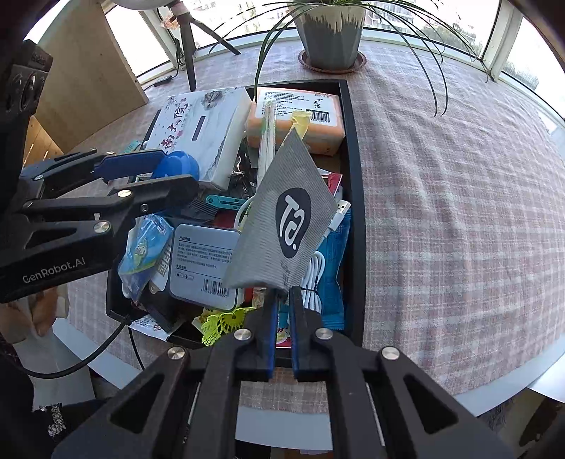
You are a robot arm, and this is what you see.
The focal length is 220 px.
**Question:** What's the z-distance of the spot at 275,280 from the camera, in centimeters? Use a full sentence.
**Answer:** The distance from the camera to the spot at 275,280 is 11.6 cm.

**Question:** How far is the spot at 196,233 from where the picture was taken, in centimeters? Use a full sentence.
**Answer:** The spot at 196,233 lies at roughly 17.5 cm from the camera.

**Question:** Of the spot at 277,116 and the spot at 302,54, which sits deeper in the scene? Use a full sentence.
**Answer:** In terms of distance to the camera, between the spot at 277,116 and the spot at 302,54 the larger belongs to the spot at 302,54.

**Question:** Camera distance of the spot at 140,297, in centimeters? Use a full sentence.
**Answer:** Relative to the camera, the spot at 140,297 sits at a depth of 21.6 cm.

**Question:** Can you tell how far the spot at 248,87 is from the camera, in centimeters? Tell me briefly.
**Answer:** The camera depth at the spot at 248,87 is 26.6 cm.

